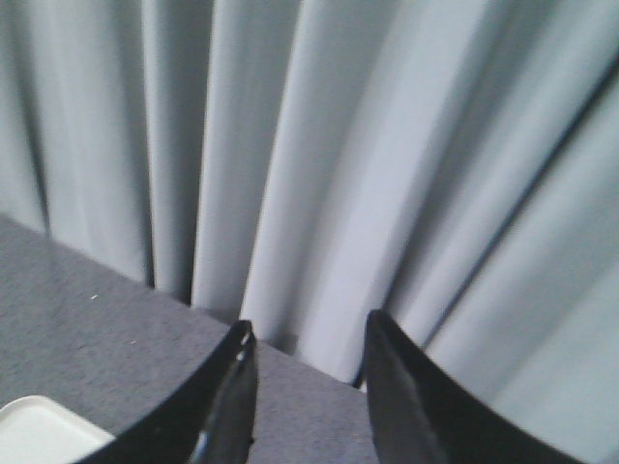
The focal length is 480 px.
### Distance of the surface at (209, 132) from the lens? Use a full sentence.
From the viewpoint of this photo, the surface at (209, 132) is 53.8 cm away.

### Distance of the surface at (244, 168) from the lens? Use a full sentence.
From the viewpoint of this photo, the surface at (244, 168) is 58.1 cm away.

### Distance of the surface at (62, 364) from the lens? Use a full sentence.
From the viewpoint of this photo, the surface at (62, 364) is 60.0 cm away.

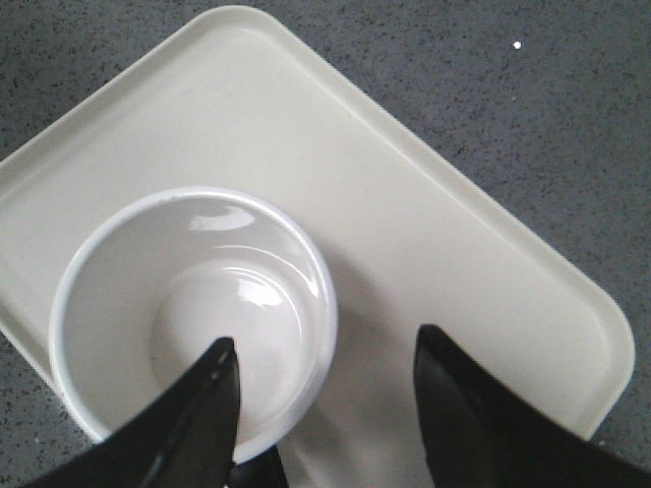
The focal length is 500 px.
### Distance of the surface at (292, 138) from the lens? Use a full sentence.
From the viewpoint of this photo, the surface at (292, 138) is 29.0 cm away.

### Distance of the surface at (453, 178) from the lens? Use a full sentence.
From the viewpoint of this photo, the surface at (453, 178) is 28.1 cm away.

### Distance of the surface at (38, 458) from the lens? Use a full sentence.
From the viewpoint of this photo, the surface at (38, 458) is 23.4 cm away.

